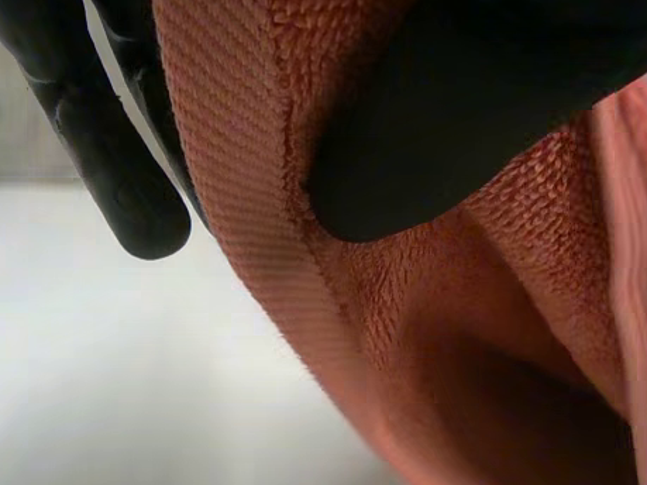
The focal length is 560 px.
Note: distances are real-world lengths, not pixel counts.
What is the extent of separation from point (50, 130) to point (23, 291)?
27.9 cm

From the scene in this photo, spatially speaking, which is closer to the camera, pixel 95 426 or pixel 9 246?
pixel 95 426

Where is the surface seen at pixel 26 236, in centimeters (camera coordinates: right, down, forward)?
(-28.1, -0.6, 50.9)

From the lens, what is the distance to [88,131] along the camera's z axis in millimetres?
125

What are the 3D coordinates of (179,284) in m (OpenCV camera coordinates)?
(-0.118, 0.034, 0.447)

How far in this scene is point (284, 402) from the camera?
321 mm

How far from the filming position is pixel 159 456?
27.4cm

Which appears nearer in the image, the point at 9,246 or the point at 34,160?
the point at 9,246

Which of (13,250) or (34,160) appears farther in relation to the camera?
(34,160)

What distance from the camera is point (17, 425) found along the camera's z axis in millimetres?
284

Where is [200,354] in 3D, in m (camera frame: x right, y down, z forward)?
(-0.080, 0.073, 0.358)

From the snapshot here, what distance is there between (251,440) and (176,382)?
6.7cm

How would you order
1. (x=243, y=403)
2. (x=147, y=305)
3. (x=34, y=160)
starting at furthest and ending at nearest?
(x=34, y=160) → (x=147, y=305) → (x=243, y=403)

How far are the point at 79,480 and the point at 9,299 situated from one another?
0.20 meters

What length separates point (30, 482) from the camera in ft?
0.82

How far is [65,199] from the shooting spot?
611 millimetres

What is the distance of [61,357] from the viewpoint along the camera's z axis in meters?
0.34

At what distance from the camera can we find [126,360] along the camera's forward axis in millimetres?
346

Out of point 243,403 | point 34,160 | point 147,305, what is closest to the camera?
point 243,403

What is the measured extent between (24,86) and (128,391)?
1.454ft

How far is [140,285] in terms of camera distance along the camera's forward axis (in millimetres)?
439

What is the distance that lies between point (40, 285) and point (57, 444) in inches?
7.41

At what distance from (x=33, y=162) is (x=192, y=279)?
31.8cm
